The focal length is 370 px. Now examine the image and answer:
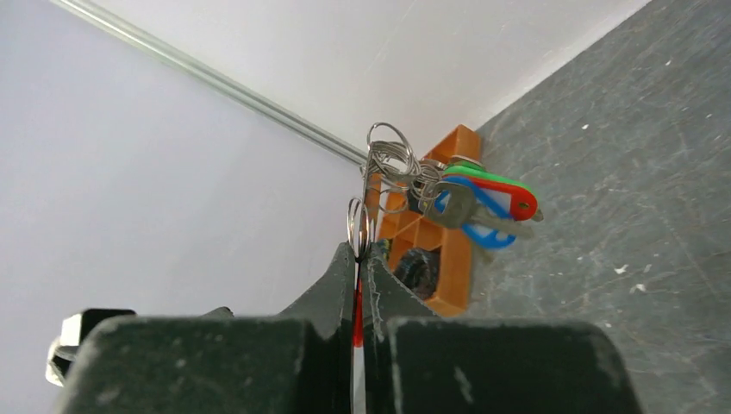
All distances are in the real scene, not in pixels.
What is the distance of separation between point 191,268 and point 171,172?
20.3cm

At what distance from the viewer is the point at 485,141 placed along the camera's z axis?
671mm

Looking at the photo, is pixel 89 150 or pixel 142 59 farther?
pixel 142 59

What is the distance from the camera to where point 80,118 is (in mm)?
717

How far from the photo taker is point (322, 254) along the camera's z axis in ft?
2.72

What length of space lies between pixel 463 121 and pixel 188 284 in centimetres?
62.0

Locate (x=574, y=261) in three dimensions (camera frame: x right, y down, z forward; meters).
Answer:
(0.219, 0.055, 0.385)

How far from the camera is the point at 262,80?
82.4cm

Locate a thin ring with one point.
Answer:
(359, 224)

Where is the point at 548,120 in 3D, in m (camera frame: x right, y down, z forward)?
(0.266, -0.127, 0.533)

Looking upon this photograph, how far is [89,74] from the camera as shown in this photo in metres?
0.75

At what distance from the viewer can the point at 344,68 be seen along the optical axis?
2.386 ft

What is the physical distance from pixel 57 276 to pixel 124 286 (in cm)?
10.1

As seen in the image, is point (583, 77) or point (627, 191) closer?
point (627, 191)

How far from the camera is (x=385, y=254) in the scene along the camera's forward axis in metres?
0.70

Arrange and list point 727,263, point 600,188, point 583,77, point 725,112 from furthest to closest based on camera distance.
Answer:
point 583,77, point 600,188, point 725,112, point 727,263

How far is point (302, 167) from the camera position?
0.88 meters

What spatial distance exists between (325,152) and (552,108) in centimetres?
52.9
